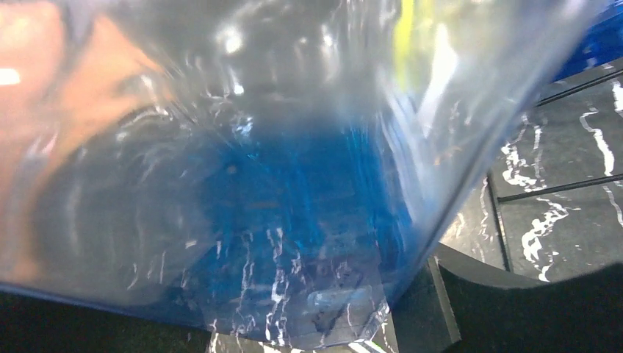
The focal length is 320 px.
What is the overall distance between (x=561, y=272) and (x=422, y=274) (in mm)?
311

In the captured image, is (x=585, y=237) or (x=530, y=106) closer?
(x=585, y=237)

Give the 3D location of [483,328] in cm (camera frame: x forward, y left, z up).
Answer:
(6.0, -3.3, -2.8)

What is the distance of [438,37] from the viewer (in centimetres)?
17.7

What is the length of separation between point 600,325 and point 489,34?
196mm

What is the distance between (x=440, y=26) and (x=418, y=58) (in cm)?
2.3

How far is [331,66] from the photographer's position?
6.47 inches

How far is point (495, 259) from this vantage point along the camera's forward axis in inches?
12.69

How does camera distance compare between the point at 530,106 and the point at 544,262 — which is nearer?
the point at 544,262

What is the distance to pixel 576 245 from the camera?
12.39 inches

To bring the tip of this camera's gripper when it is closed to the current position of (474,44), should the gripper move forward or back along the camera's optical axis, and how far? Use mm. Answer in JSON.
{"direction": "forward", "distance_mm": 37}

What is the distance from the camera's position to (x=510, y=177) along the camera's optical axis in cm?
34.1

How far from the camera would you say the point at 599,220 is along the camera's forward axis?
0.317 metres

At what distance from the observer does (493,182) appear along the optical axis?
342 mm

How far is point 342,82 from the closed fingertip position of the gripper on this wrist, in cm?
7.3

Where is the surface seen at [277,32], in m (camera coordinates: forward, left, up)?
(0.163, 0.018, 0.076)

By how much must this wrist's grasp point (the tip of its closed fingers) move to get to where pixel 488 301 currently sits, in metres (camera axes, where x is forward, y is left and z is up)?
(-0.091, -0.040, -0.005)

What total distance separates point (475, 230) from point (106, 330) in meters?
0.347

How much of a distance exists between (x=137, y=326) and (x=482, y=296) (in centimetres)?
6.8

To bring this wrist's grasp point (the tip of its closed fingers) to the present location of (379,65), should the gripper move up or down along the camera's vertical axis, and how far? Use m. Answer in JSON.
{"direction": "up", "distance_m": 0.078}

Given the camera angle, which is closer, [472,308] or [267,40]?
[472,308]

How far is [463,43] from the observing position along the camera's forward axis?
182 millimetres

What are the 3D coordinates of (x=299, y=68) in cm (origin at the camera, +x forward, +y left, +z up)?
(16.3, 0.6, 5.7)

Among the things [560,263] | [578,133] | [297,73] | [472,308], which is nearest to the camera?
[472,308]

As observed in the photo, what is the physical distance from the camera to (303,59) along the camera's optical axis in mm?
163

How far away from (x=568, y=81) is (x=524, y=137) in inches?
3.38

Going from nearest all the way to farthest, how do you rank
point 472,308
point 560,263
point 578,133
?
point 472,308 → point 560,263 → point 578,133
